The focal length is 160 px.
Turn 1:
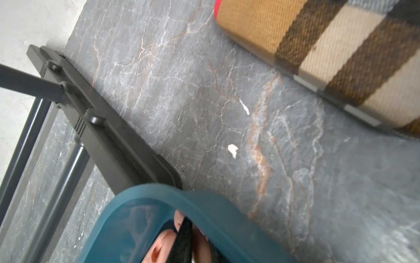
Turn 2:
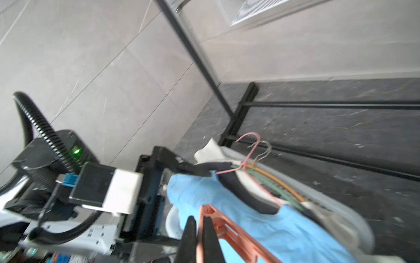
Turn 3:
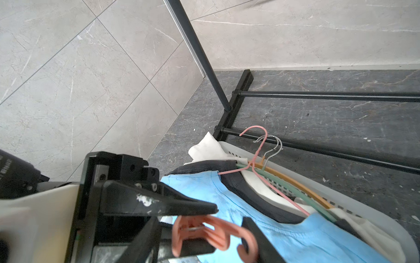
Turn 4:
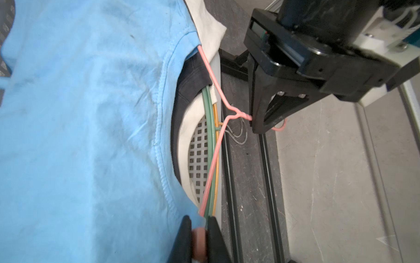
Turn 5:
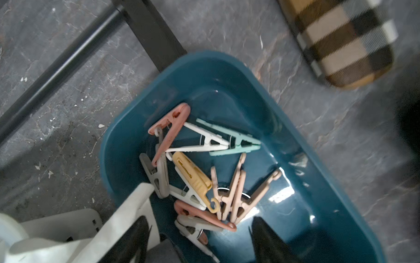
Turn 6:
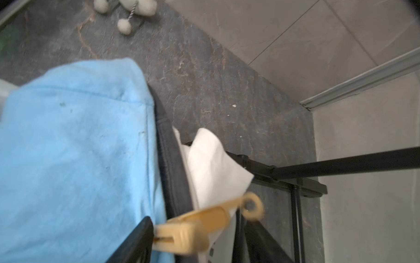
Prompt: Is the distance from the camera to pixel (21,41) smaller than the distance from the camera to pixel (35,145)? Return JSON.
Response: {"estimate": false}

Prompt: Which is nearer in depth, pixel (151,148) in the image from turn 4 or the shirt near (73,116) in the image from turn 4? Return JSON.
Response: {"estimate": "shirt near (73,116) in the image from turn 4"}

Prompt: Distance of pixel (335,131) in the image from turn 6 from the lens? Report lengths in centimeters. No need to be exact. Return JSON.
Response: {"estimate_cm": 51}

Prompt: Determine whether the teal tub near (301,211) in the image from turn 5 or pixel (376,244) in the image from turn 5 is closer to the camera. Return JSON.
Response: {"estimate": "pixel (376,244) in the image from turn 5"}

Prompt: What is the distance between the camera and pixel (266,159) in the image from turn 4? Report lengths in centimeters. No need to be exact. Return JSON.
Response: {"estimate_cm": 46}

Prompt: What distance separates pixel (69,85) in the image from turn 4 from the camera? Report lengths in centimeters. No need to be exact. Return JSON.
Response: {"estimate_cm": 10}

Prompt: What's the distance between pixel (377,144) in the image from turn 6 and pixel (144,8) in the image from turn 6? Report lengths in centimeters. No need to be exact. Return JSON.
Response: {"estimate_cm": 61}

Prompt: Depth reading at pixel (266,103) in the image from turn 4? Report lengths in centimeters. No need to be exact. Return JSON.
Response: {"estimate_cm": 14}

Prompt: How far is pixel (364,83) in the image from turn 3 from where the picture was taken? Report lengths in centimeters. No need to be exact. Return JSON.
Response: {"estimate_cm": 44}

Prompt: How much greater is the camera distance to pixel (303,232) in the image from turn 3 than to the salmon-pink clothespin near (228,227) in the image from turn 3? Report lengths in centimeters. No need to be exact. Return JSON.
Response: {"estimate_cm": 13}

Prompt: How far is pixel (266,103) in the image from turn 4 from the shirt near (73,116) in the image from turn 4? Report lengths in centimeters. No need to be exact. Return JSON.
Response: {"estimate_cm": 15}

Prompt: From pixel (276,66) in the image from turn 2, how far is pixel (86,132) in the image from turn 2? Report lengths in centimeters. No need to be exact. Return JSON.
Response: {"estimate_cm": 80}

